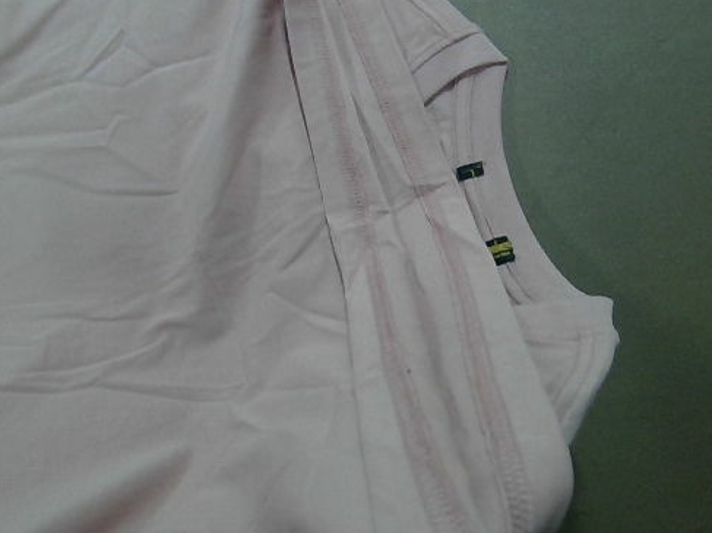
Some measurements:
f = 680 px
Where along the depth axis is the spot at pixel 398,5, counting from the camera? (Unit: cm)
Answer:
35.1 centimetres
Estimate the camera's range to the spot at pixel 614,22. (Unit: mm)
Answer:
335 millimetres
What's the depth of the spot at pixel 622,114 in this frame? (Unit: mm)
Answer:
325 millimetres
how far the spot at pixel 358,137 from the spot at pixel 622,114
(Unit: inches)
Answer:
5.0 inches
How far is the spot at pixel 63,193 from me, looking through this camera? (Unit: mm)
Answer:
355 millimetres
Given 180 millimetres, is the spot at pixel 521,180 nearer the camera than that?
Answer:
nope
